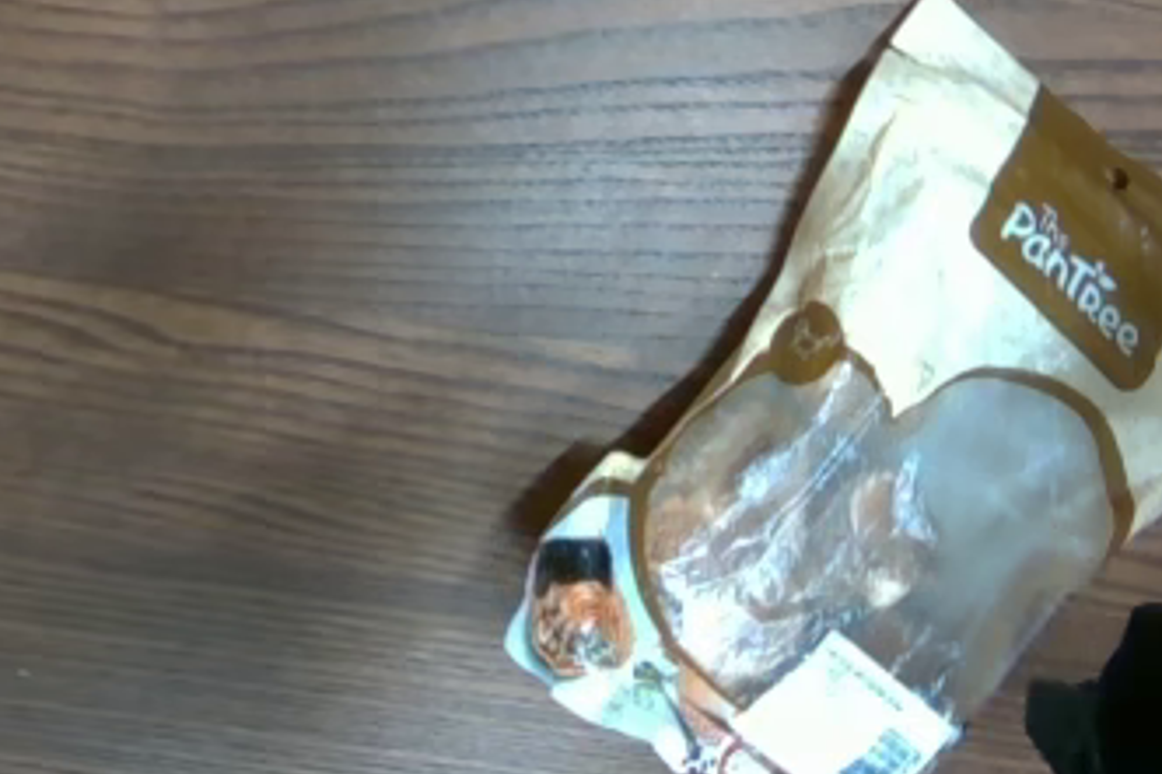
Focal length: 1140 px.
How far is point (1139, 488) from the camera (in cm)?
32.0
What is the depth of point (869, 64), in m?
0.33
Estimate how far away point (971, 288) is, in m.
0.31
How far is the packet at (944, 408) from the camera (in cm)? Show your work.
Actual size ≈ 21.3 cm
Endpoints: (673, 766), (1133, 161)
Apparent size = √((1133 − 673)² + (766 − 161)²) = 760 px
Distance from the camera = focal length × actual size / apparent size = 1140 × 21.3 / 760 = 31.9 cm
